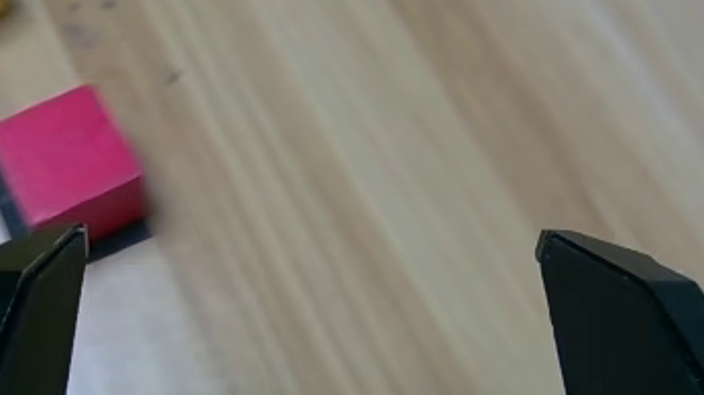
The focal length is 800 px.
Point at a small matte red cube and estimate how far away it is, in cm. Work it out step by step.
Location: (68, 165)
Endpoints: (40, 104), (102, 238)
Span in the image = sqrt((102 - 40)^2 + (238 - 104)^2) = 148 px
Physical span: about 5.1 cm
Depth = focal length * physical span / span in the image = 800 * 5.1 / 148 = 27.6 cm
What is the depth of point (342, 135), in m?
0.321
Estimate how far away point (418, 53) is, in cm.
34.1
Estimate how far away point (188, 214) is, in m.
0.301
